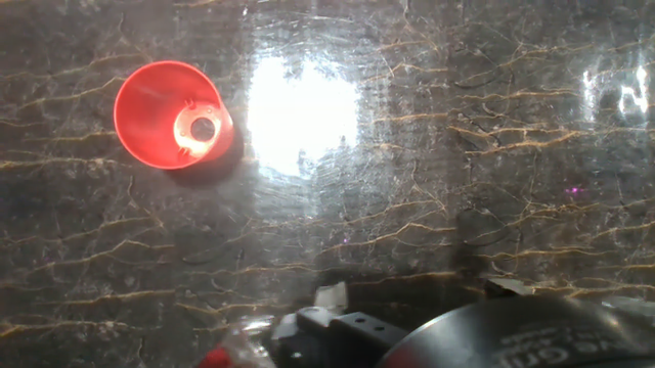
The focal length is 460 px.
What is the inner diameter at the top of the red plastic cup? 3 in.
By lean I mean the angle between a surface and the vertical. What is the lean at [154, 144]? 6°.
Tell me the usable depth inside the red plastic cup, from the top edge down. 4 in.
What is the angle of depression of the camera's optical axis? 89°.
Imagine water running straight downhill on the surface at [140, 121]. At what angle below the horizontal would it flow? 85°.
